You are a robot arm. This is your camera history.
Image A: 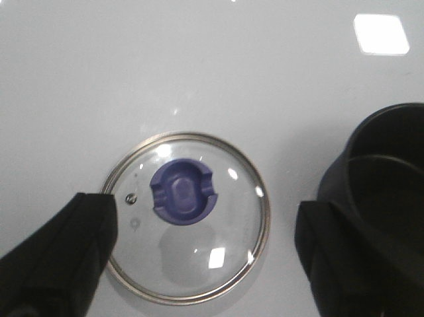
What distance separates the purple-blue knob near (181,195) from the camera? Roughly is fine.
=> 0.28 m.
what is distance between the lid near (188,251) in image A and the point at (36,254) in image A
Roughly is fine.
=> 0.24 m.
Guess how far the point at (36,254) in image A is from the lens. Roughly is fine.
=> 0.08 m.
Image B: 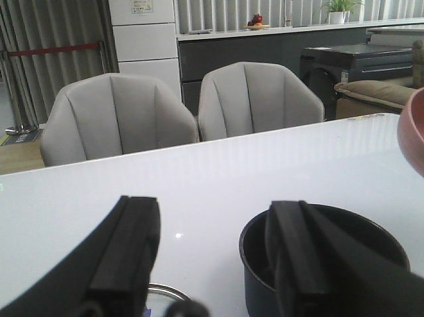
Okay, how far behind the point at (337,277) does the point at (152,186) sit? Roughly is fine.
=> 0.61 m.
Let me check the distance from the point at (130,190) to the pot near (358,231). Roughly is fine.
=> 0.45 m.
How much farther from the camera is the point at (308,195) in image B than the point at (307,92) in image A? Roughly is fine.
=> 0.20 m.
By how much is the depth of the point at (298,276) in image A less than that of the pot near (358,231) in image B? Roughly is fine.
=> 0.09 m.
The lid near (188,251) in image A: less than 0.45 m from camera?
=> Yep.
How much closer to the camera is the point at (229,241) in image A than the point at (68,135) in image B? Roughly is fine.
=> 0.68 m.
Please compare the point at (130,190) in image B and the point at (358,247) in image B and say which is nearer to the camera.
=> The point at (358,247) in image B.
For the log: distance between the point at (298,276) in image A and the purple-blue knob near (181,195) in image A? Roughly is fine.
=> 0.14 m.
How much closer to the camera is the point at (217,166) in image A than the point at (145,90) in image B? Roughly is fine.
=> 0.77 m.
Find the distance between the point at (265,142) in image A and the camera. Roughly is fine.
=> 0.37 m.
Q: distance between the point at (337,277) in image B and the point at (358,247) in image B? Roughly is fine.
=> 0.01 m.
